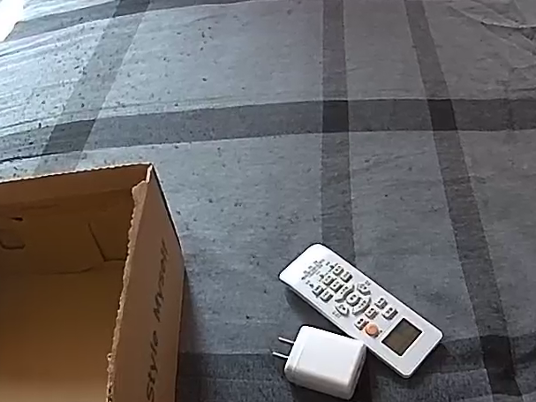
For the white remote control near (360,307) to reach the location of the larger white charger near (324,360), what distances along the camera's left/right, up/down and forward/back are needed?
1: 27 mm left, 35 mm up, 34 mm back
2: 27 mm left, 35 mm down, 34 mm back
3: 27 mm right, 35 mm down, 34 mm back
4: 27 mm right, 35 mm up, 34 mm back

2

Quick check: is the white remote control narrow enough for fingers that open to 100 mm?
1: Yes
2: No

1

